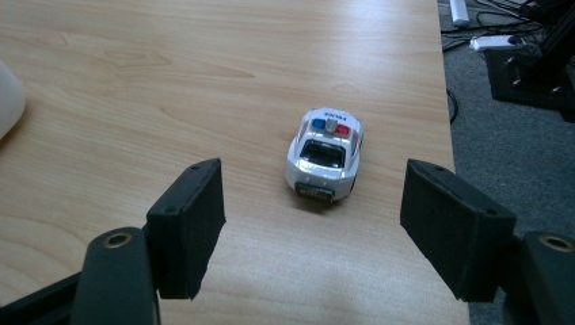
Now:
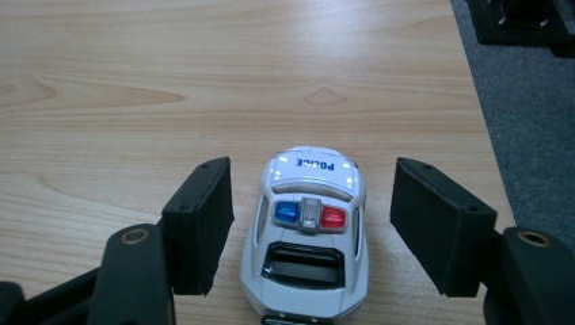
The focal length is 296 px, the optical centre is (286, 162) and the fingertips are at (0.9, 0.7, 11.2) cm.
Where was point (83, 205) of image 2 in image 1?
[186, 126]
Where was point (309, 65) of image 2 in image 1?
[338, 69]
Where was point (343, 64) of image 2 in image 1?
[361, 71]
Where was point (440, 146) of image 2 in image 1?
[417, 126]
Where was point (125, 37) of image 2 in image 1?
[217, 35]
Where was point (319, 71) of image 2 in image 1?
[344, 73]
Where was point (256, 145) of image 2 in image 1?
[298, 109]
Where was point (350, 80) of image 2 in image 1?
[363, 81]
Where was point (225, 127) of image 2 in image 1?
[279, 97]
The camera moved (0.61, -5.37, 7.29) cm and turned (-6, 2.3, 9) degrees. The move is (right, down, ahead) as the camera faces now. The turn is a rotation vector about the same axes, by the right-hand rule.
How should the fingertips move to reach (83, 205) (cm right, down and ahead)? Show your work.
Same point in image 1: (186, 126)
Lens distortion: small
With the camera's turn undone = (186, 126) rotated by (6, -2.3, -9) degrees = (164, 111)
Shift in y = 111 - 205 = -94 px
Pixels from centre = 111 - 162 = -51 px
Depth = (focal length * move down - pixels from centre * move ahead) / shift = (296 * (-5.37) - (-51) * 7.29) / (-94) = (-1589.52 - (-371.79)) / (-94) = -1217.73 / (-94) = 13.0 cm
Right of the camera = (x - centre x) * depth / focal length = (83 - 286) * 13.0 / 296 = -8.9 cm
Down from the camera = (y - centre y) * depth / focal length = (205 - 162) * 13.0 / 296 = 1.9 cm
Offset = (right, down, depth) - fingertips = (-8.9, 1.9, 13.0) - (0.9, 0.7, 11.2) = (-9.8, 1.2, 1.8) cm
Would the fingertips close on that exact spot? no
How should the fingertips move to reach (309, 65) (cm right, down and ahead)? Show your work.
Same point in image 1: (338, 69)
Lens distortion: small
With the camera's turn undone = (338, 69) rotated by (6, -2.3, -9) degrees = (310, 28)
Shift in y = 28 - 65 = -37 px
Pixels from centre = 28 - 162 = -134 px
Depth = (focal length * move down - pixels from centre * move ahead) / shift = (296 * (-5.37) - (-134) * 7.29) / (-37) = (-1589.52 - (-976.86)) / (-37) = -612.66 / (-37) = 16.6 cm
Right of the camera = (x - centre x) * depth / focal length = (309 - 286) * 16.6 / 296 = 1.3 cm
Down from the camera = (y - centre y) * depth / focal length = (65 - 162) * 16.6 / 296 = -5.4 cm
Offset = (right, down, depth) - fingertips = (1.3, -5.4, 16.6) - (0.9, 0.7, 11.2) = (0.4, -6.1, 5.4) cm
Would the fingertips close on that exact spot? no
